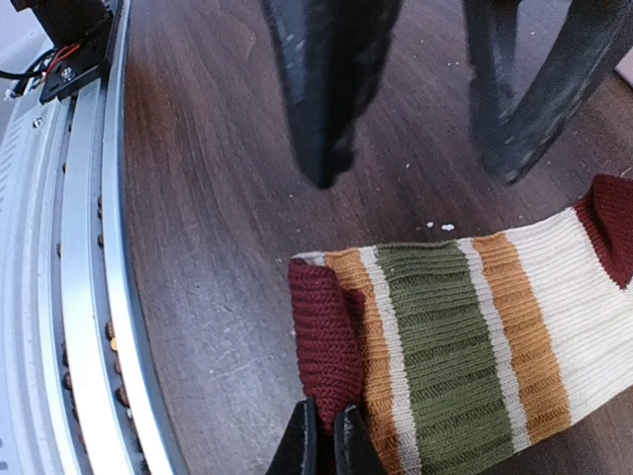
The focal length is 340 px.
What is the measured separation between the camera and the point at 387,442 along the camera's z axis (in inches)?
3.54

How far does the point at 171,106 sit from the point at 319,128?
162 mm

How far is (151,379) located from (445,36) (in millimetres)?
247

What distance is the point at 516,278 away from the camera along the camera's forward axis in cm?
11.2

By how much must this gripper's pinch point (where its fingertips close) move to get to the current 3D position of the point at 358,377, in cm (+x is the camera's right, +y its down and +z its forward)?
(0.9, -1.2, 0.1)

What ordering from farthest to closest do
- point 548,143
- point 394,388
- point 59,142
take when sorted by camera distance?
point 59,142 → point 394,388 → point 548,143

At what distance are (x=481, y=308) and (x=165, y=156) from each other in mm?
158

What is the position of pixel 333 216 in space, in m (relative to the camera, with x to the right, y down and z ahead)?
(0.005, -0.007, 0.131)

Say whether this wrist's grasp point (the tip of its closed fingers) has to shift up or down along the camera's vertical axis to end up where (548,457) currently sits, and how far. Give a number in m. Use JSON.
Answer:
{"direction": "down", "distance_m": 0.024}

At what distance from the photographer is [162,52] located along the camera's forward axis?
206 millimetres

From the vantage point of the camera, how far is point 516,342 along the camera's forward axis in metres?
0.101

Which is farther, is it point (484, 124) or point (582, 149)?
point (582, 149)

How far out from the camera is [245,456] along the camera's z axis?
0.094 metres

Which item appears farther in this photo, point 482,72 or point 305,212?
point 305,212

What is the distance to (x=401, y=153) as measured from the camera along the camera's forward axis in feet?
0.465

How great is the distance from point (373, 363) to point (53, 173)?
208mm

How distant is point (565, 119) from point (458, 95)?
0.105 metres

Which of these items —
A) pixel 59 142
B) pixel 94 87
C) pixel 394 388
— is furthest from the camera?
pixel 94 87

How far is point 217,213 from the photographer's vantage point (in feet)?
0.449

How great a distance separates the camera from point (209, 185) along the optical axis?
0.471ft

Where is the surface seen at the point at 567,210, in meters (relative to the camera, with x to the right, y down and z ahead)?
(0.109, -0.011, 0.121)

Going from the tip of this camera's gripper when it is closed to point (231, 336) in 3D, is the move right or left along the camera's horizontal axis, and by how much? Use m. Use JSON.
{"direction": "left", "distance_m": 0.034}

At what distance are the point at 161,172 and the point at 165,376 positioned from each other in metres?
0.096

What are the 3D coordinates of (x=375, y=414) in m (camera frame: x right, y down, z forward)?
(0.017, 0.056, 0.094)

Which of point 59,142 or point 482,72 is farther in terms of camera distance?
point 59,142

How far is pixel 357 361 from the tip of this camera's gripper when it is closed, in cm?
1.9

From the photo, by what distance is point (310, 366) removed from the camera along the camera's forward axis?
0.310 feet
